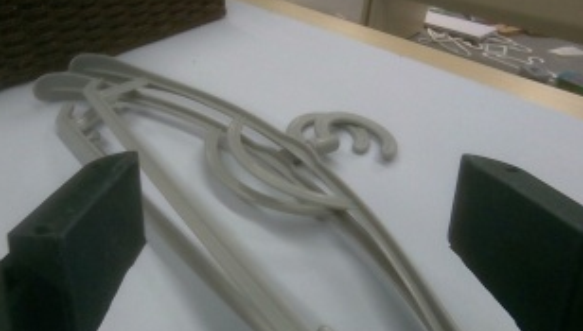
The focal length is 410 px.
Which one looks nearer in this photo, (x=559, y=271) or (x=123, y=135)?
(x=559, y=271)

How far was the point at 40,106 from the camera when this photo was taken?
34.2 centimetres

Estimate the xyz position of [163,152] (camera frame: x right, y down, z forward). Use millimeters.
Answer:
(-97, -10, 304)

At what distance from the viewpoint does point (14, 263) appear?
0.204 ft

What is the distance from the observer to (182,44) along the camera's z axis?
457mm

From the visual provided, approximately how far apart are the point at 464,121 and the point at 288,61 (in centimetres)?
18.3

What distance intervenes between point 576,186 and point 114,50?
430 millimetres

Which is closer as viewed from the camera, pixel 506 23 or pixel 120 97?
pixel 120 97

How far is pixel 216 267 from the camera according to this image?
0.227 m

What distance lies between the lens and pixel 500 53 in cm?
212.0

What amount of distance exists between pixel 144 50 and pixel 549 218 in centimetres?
44.2

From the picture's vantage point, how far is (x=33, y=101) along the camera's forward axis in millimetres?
348

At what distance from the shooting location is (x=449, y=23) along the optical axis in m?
2.344

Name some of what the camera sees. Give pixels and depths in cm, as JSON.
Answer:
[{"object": "basket wall", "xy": [48, 4], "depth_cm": 35.4}]

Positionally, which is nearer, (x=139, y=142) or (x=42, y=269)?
(x=42, y=269)

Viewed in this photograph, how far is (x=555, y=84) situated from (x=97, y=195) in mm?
2117

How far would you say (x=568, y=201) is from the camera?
0.264 feet

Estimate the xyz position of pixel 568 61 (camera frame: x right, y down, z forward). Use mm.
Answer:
(1332, -506, 2066)
